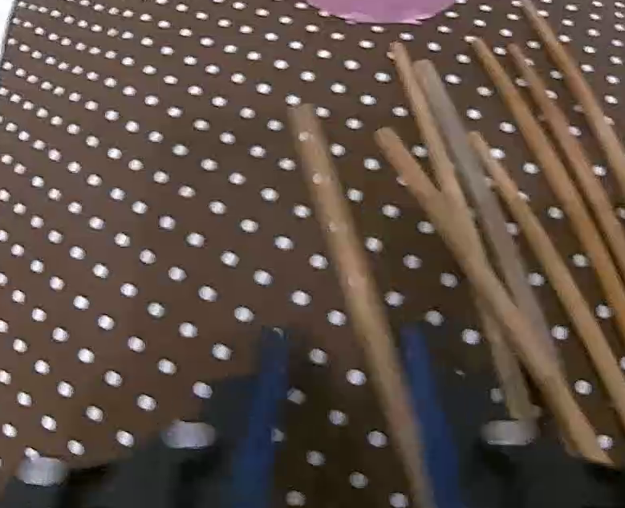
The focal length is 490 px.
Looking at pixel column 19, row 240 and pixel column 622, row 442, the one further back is pixel column 19, row 240.
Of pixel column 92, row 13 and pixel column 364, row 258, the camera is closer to pixel column 364, row 258.
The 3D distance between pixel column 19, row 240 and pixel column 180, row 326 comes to 2.7 inches.
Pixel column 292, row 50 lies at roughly 6.8 inches from the camera.
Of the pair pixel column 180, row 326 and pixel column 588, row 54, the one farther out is pixel column 588, row 54.
